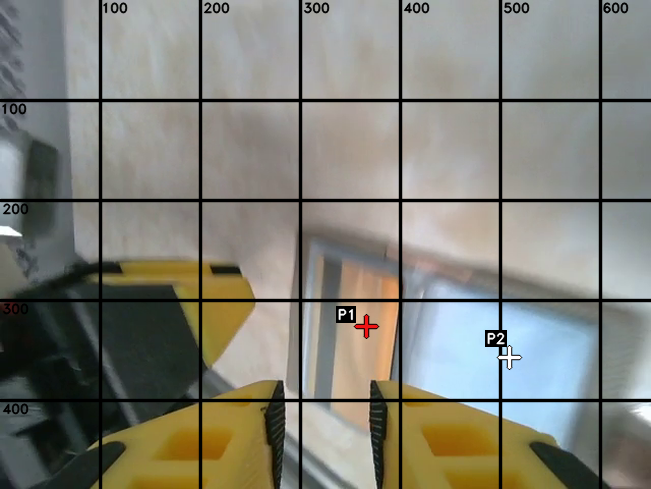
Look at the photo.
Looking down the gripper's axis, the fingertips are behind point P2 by 5.6 centimetres.
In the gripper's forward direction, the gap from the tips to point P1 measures 10.0 centimetres.
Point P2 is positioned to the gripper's right.
